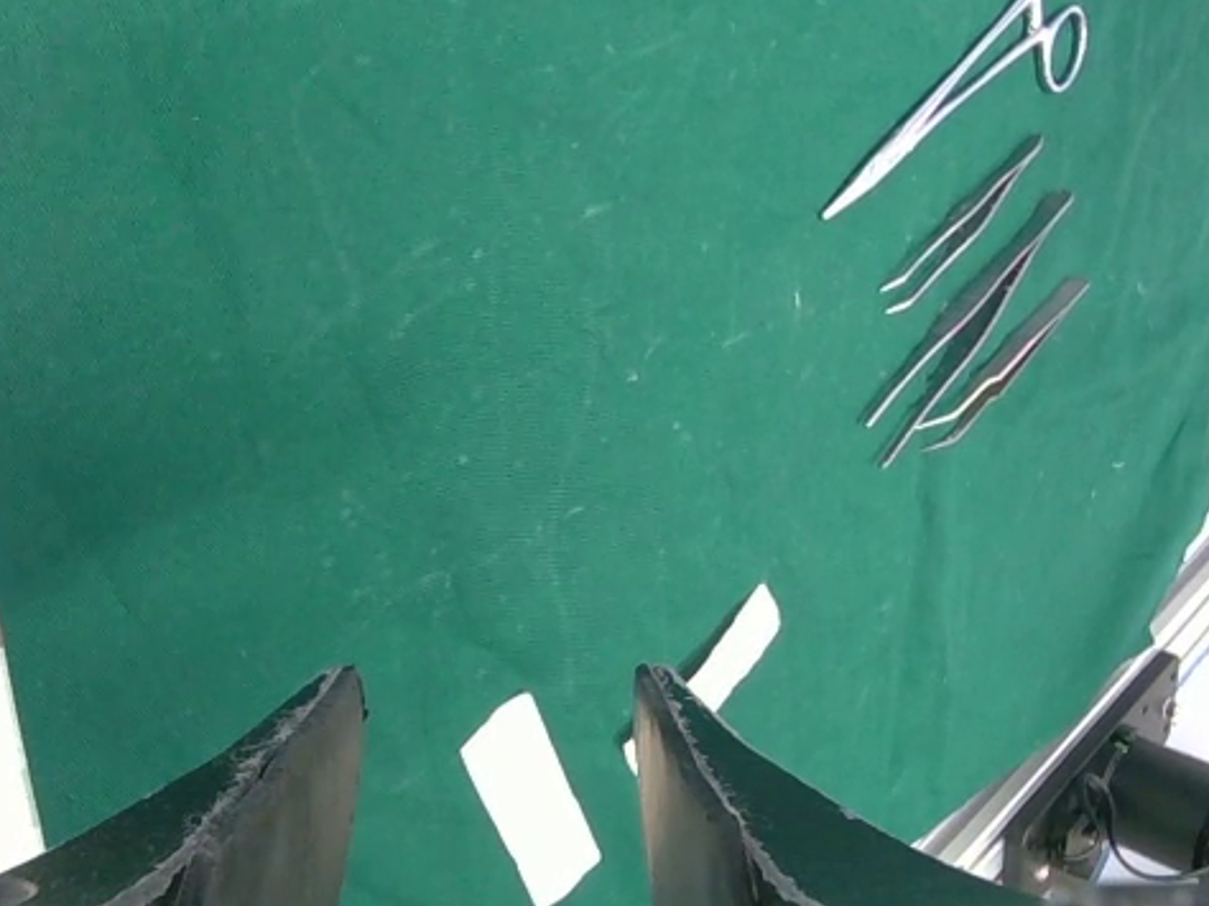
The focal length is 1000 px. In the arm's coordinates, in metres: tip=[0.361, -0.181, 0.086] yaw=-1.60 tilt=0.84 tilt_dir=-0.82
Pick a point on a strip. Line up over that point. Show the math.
Strip: pixel (526, 794)
Going straight down, the gripper lands at: (286, 549)
Offset right in the image ≈ 0.063 m
Offset up in the image ≈ -0.083 m
Image right, in the arm's axes = (cos(yaw), sin(yaw)) = (cos(-1.60), sin(-1.60)) = (-0.029, -1.000)
Image up, in the arm's axes = (-sin(yaw), cos(yaw)) = (1.000, -0.029)
Move = offset right × image right + offset up × image up = 0.063 × (-0.029, -1.000) + (-0.083) × (1.000, -0.029) = (-0.085, -0.061) m
New position = tip + move = (0.361, -0.181) + (-0.085, -0.061) = (0.276, -0.242) m
Length of the move = √((-0.085)² + (-0.061)²) = 0.105 m
Lined up before the move (within 0.02 m)? 0.105 ≥ 0.02, so no
